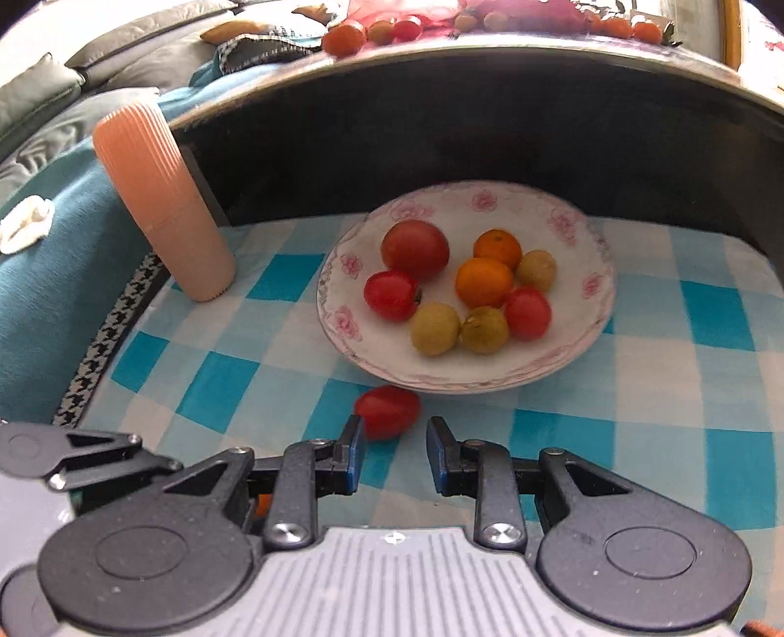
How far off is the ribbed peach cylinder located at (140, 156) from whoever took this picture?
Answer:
Close to 18.9 centimeters.
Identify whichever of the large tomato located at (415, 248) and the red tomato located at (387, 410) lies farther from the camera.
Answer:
Probably the large tomato.
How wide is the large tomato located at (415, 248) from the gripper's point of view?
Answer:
4.3 centimeters, roughly.
